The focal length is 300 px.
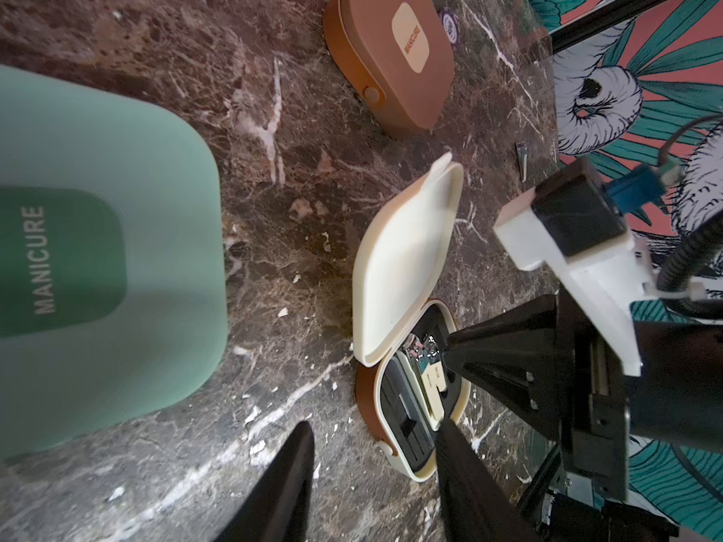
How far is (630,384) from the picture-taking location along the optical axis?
0.146 meters

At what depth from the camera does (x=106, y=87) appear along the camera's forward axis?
12.7 cm

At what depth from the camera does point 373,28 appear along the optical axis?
0.196m

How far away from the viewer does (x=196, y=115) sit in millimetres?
149

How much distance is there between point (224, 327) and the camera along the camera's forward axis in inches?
5.07

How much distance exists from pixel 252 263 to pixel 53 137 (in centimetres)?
8.6

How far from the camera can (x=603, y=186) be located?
0.419 feet

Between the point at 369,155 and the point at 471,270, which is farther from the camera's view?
the point at 471,270

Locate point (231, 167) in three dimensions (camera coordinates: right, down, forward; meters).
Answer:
(-0.067, -0.051, 0.160)

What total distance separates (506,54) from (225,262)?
0.487m

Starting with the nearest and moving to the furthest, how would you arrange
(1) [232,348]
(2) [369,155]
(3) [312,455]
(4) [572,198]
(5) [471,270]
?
(3) [312,455] < (4) [572,198] < (1) [232,348] < (2) [369,155] < (5) [471,270]

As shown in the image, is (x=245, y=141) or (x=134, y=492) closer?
(x=134, y=492)

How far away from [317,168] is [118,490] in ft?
0.572

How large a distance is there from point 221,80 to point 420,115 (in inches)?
5.45

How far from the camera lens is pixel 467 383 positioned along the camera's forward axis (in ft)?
0.917

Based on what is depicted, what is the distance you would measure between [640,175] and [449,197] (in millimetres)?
88

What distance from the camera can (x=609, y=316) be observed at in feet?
0.451

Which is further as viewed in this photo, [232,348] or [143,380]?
[232,348]

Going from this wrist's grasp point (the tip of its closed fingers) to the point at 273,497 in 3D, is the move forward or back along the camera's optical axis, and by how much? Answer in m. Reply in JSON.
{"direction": "back", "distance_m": 0.029}

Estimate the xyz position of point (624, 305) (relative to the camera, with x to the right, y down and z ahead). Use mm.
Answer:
(130, 16, 145)

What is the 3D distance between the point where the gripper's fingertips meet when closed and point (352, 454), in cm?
13.1

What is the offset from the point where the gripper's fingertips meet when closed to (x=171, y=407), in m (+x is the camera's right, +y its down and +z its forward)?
(-0.087, 0.008, 0.043)

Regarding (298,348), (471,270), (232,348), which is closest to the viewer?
(232,348)

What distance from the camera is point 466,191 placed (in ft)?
1.083

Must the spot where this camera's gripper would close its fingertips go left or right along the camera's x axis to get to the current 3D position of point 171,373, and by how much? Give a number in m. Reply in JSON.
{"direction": "left", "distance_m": 0.074}

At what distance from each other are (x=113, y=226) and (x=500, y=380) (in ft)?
0.735

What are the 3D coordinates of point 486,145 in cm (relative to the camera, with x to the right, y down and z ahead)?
(15.7, -14.7, 37.1)
